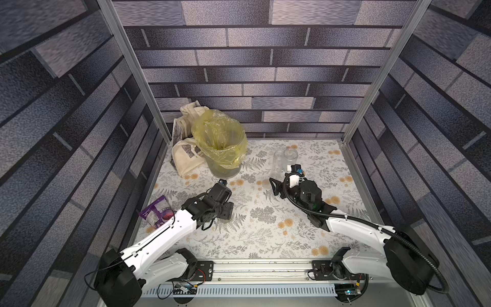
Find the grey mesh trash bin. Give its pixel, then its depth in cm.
(217, 170), 103.1 cm
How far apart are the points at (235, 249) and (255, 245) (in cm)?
9.1
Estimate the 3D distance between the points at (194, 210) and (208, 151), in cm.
32.8
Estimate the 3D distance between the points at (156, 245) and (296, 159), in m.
0.748
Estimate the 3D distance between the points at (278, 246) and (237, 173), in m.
0.429
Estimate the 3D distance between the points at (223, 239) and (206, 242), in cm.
7.4
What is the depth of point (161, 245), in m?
0.447
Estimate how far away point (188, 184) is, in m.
1.022
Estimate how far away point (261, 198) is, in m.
0.967
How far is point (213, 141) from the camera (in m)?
1.009
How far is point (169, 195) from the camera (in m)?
0.975
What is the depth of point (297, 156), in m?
0.986
